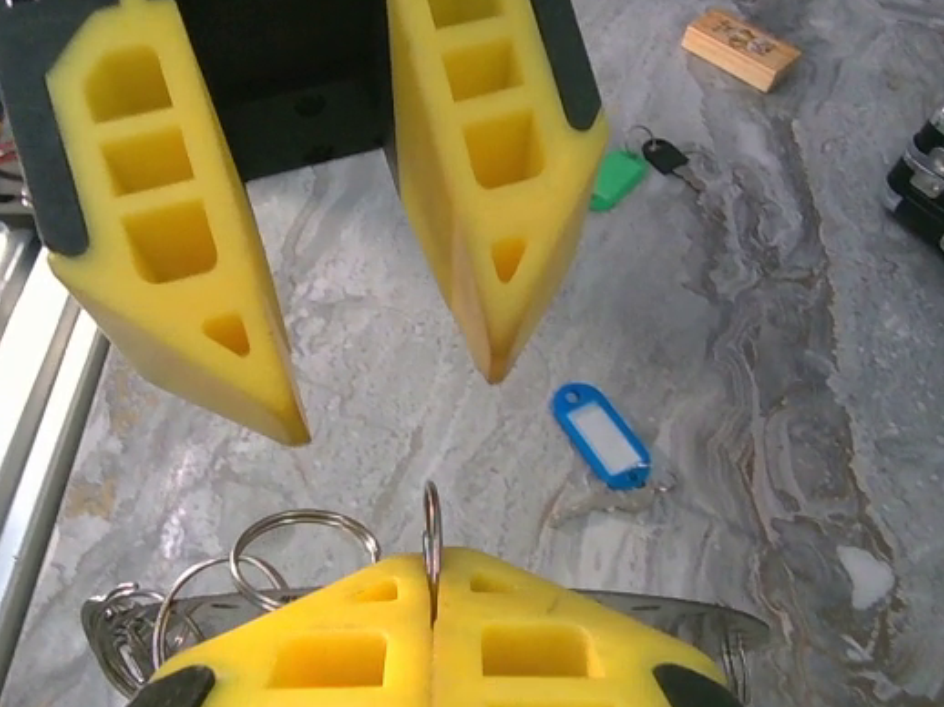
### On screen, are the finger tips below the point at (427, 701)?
No.

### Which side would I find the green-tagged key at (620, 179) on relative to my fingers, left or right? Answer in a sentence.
With the gripper as reference, the green-tagged key at (620, 179) sits to the right.

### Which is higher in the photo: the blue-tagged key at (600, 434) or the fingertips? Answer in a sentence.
The blue-tagged key at (600, 434) is higher in the photo.

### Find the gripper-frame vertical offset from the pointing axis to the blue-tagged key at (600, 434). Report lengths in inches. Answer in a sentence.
The up/down move of the end effector in its own frame that lines it up with the blue-tagged key at (600, 434) is 3.4 inches down.

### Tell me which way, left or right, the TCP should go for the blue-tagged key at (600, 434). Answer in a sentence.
To bring the tool in line with the blue-tagged key at (600, 434), nudge it right.

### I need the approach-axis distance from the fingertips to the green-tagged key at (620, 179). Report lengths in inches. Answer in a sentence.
The forward distance from the fingertips along the gripper's axis to the green-tagged key at (620, 179) is 11.1 inches.

